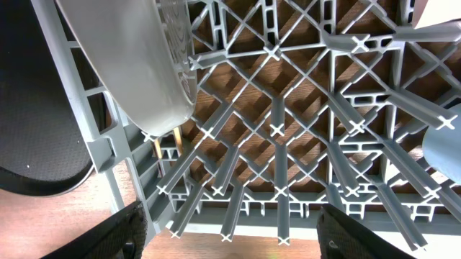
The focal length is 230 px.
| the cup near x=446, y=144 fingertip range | 20 centimetres |
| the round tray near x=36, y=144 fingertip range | 40 centimetres |
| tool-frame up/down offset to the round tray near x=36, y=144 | down by 10 centimetres |
